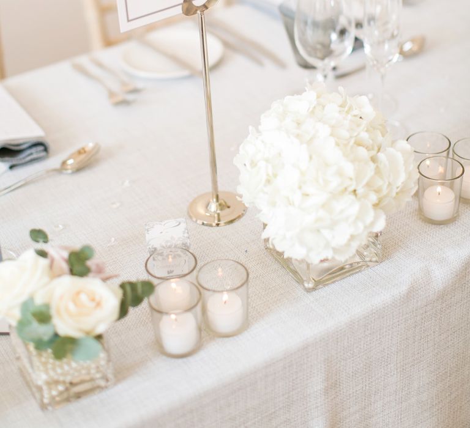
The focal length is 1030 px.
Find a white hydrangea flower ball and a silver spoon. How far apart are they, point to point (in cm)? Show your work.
White hydrangea flower ball: at (324, 173), depth ≈ 107.4 cm
Silver spoon: at (404, 54), depth ≈ 168.0 cm
Difference across the image ≈ 28.6 cm
Depth difference = 168.0 − 107.4 = 60.6 cm
Distance = √(difference across the image² + depth difference²) = √(28.6² + 60.6²) = 67.0 cm
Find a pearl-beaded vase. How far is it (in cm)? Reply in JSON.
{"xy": [60, 374], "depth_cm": 103.1}
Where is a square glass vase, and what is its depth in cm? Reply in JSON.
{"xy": [329, 266], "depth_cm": 117.9}
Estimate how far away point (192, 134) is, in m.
1.512
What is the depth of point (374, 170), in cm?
109.8
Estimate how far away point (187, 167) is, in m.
1.429
